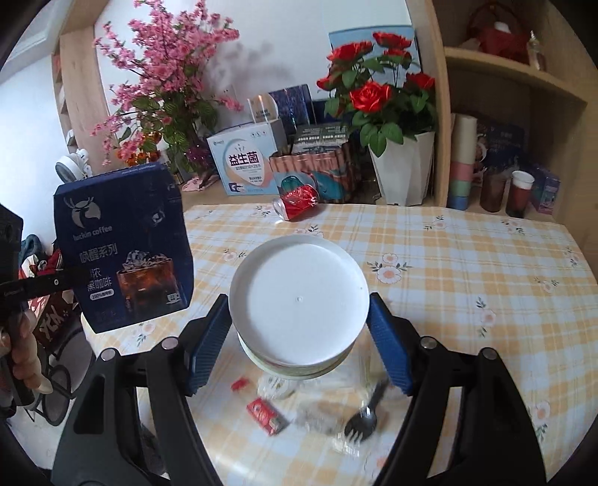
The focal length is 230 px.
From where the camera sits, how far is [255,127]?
0.606m

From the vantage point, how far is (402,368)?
67 millimetres

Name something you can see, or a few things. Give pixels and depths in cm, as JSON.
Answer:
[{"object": "white lid", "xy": [296, 299], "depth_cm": 10.7}, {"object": "red packet", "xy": [265, 411], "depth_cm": 20.1}, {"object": "black fork", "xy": [364, 415], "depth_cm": 16.7}, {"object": "white rose pot", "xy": [402, 168], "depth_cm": 45.7}]

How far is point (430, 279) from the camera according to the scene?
310 mm

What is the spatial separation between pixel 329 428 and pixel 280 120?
71.8 centimetres

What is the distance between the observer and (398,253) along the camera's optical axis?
1.218 feet

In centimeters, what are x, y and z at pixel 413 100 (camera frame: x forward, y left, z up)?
(34.6, -22.1, 26.8)

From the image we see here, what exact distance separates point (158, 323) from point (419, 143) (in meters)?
0.623

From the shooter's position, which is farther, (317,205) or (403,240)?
(317,205)

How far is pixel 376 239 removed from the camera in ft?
1.360

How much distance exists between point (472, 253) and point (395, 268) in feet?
0.510

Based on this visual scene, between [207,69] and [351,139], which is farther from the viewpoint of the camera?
[207,69]

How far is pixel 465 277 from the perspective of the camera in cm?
29.2

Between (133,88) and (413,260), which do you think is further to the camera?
(133,88)

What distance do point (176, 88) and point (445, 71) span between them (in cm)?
91.2

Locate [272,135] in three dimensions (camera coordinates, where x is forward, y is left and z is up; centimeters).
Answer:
(60.3, 7.8, 29.4)

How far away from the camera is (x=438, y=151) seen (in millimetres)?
415

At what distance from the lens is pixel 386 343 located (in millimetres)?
85
